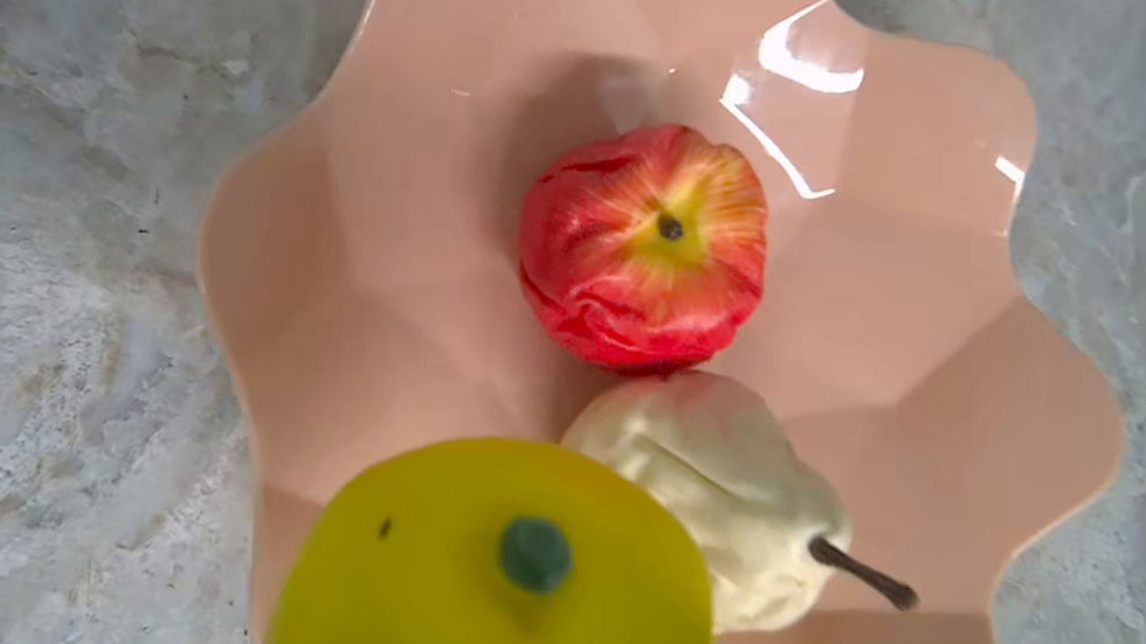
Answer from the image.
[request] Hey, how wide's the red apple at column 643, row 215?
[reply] 65 millimetres
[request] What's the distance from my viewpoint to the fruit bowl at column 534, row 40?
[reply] 242 millimetres
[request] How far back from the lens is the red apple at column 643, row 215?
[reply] 202 millimetres
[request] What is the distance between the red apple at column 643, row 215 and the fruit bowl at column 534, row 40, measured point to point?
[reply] 69 millimetres
